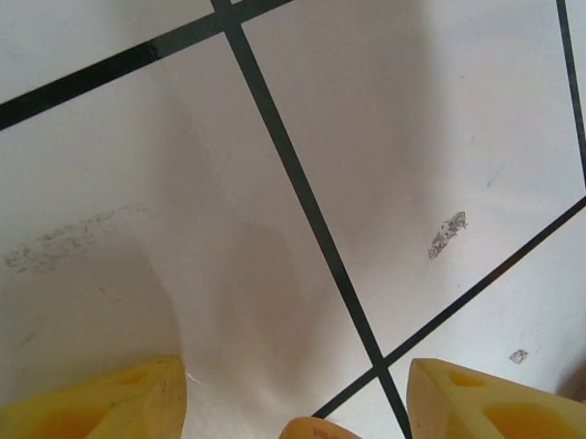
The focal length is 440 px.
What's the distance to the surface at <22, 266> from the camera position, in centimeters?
roughly 8.1 centimeters
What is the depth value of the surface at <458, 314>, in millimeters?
roughly 137 millimeters
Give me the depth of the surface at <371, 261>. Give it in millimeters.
roughly 118 millimeters
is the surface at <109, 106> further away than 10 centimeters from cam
no
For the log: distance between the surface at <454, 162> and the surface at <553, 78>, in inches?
roughly 1.8 inches
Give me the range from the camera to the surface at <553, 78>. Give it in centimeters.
roughly 13.6 centimeters
